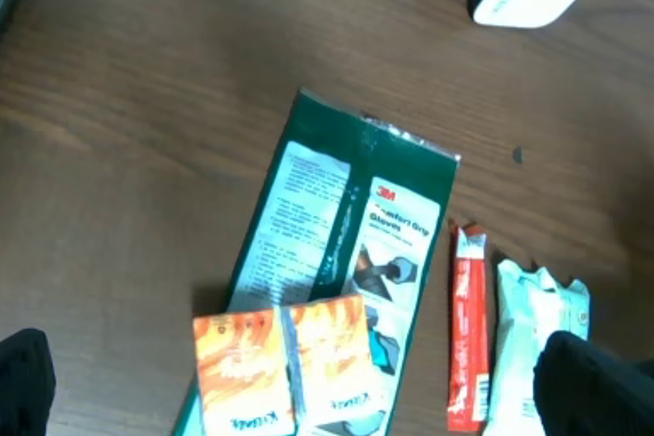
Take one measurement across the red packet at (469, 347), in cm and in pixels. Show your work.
Real span ≈ 14.9 cm
Edge pixels: (467, 432), (474, 226)
Span in the image = √((474 - 467)² + (432 - 226)²) = 206 px
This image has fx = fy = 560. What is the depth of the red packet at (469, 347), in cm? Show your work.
Depth = focal length · real span / span in the image = 560 · 14.9 / 206 = 40.5 cm
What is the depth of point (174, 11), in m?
0.43
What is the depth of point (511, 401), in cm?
39.6
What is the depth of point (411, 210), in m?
0.42
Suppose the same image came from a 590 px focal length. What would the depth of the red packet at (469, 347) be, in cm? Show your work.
Depth = focal length · real span / span in the image = 590 · 14.9 / 206 = 42.7 cm
